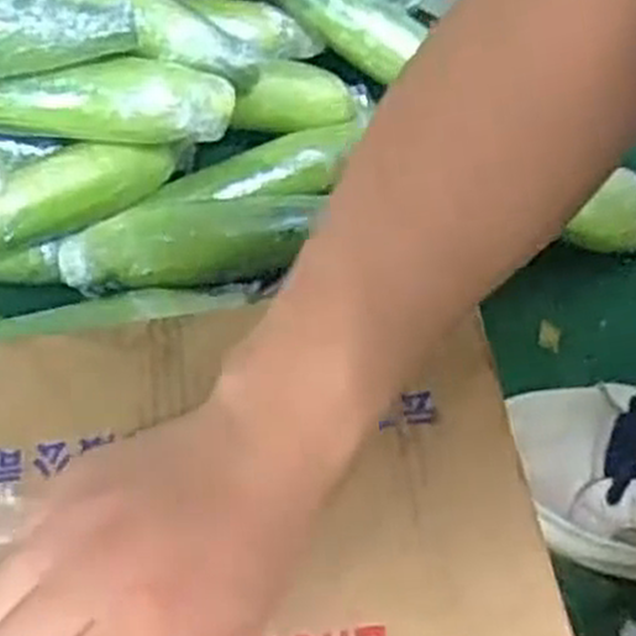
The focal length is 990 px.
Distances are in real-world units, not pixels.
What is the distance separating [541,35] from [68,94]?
1.308ft

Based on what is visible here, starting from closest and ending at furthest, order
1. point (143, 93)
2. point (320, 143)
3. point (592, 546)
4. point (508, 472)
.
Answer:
point (508, 472), point (592, 546), point (143, 93), point (320, 143)

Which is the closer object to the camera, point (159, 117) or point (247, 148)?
point (159, 117)

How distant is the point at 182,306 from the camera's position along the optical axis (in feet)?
2.147

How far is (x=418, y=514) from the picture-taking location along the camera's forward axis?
1.380ft

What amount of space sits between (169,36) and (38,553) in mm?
410

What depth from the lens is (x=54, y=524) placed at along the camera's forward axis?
0.346 m

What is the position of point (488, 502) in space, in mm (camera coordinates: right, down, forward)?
(69, 73, 417)

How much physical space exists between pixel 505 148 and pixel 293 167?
1.236 feet

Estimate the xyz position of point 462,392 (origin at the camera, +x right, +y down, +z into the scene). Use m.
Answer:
(0.062, 0.031, 0.436)

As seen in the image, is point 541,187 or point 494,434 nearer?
point 541,187

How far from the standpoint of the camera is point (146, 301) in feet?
2.113

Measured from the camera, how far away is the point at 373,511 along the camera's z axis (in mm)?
422

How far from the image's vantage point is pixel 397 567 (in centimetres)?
41.0

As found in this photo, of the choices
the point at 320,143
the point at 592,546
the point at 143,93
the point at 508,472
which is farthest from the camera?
the point at 320,143

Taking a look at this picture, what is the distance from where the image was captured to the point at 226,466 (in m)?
0.357

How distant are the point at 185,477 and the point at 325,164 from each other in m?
0.402

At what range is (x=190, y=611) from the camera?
33.5 centimetres

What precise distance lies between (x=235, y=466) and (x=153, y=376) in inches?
4.11

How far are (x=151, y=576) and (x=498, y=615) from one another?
141mm

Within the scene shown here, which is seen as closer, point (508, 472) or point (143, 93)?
point (508, 472)

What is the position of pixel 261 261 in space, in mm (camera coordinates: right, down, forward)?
(-39, -40, 681)

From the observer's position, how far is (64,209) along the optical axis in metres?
0.652
